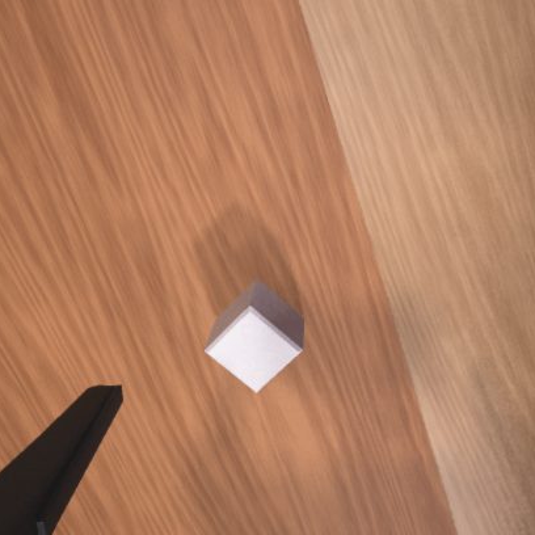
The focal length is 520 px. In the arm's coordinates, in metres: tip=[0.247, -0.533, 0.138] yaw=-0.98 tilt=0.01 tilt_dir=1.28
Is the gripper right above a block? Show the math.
Block: pixel (256, 336)
Where the gripper would land: (336, 208)
Gap right in the image ~ -0.033 m
Gap up in the image ~ -0.048 m
Image right, in the arm's axes = (cos(yaw), sin(yaw)) = (cos(-0.98), sin(-0.98)) = (0.557, -0.830)
Image up, in the arm's axes = (-sin(yaw), cos(yaw)) = (0.830, 0.557)
Move = gap right * image right + gap up * image up = -0.033 * (0.557, -0.830) + (-0.048) * (0.830, 0.557) = (-0.058, 0.001) m
New position = tip + move = (0.247, -0.533) + (-0.058, 0.001) = (0.189, -0.532) m
Length of the move = sqrt((-0.058)**2 + 0.001**2) = 0.058 m
Lined up (within 0.02 m)? 0.058 >= 0.02, so no
